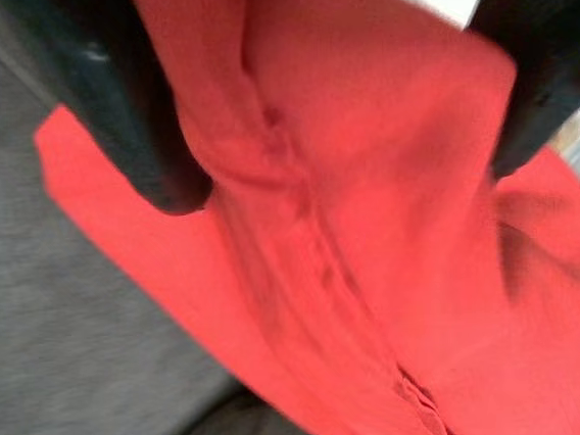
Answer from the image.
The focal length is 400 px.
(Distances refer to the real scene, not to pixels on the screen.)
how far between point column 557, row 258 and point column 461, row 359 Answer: 4.0 cm.
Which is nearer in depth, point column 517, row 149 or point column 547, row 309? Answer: Point column 517, row 149.
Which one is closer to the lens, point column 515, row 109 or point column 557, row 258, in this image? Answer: Point column 515, row 109.
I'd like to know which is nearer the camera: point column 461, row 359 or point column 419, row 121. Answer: Point column 419, row 121.
